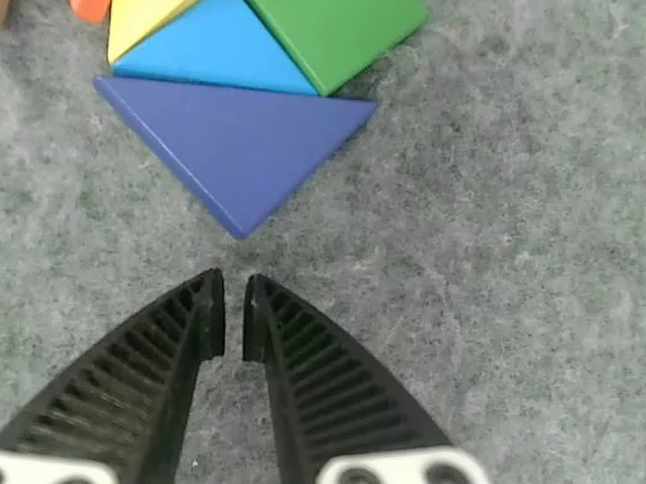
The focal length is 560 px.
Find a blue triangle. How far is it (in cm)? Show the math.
Position in the image: (241, 146)
Edges: (221, 223), (235, 89)
Span in the image = √((235 − 221)² + (223 − 89)²) = 135 px
Actual span ≈ 3.0 cm
Distance from the camera = focal length × actual span ÷ span in the image = 560 × 3.0 ÷ 135 = 12.4 cm
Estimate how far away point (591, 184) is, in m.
0.156
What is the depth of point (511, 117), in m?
0.152
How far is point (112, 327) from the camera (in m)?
0.128
